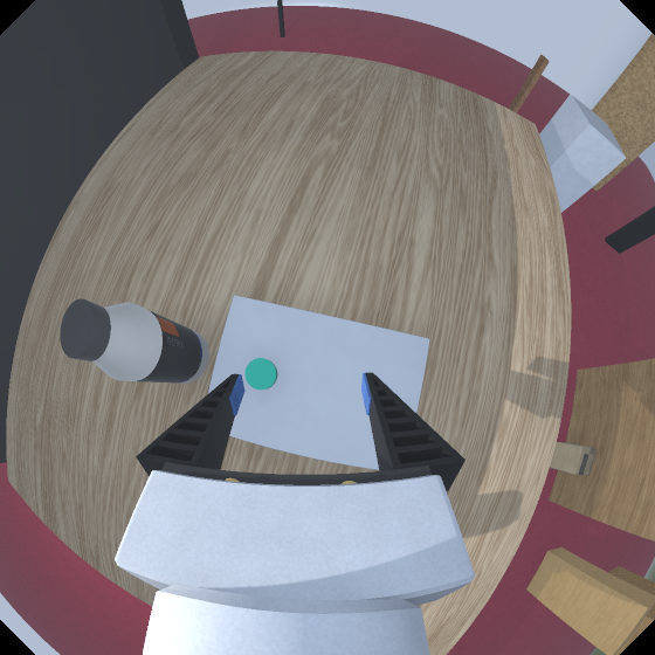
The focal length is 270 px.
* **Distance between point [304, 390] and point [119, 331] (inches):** 5.3
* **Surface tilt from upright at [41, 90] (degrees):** 0
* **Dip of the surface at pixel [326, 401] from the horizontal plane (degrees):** 0
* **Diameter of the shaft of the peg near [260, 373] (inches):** 0.9
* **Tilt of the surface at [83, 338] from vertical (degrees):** 89
